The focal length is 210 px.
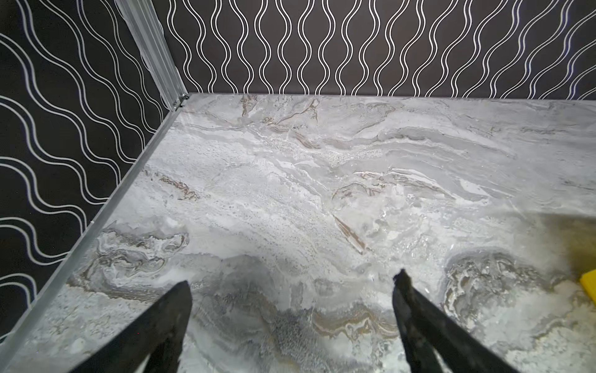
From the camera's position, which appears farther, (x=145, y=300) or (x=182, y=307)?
(x=145, y=300)

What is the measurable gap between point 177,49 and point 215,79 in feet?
0.28

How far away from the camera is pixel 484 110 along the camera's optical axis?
40.1 cm

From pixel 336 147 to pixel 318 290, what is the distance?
0.21 meters

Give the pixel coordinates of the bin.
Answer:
(589, 283)

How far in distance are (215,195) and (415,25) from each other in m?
0.45

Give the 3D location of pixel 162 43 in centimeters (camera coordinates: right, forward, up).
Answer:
(-26.7, 41.9, 25.9)

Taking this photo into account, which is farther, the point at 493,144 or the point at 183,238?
the point at 493,144

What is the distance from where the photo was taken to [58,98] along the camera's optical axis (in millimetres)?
263

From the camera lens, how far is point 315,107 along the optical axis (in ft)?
1.38

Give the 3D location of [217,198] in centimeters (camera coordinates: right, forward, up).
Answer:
(-10.7, 28.6, -2.2)

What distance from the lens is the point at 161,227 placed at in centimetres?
26.2

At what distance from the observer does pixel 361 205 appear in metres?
0.27

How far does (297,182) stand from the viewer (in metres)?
0.30

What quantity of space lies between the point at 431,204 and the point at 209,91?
19.13 inches

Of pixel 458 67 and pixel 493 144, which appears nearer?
pixel 493 144

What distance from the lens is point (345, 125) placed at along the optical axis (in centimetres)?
38.1

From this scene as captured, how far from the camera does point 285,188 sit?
0.959 ft
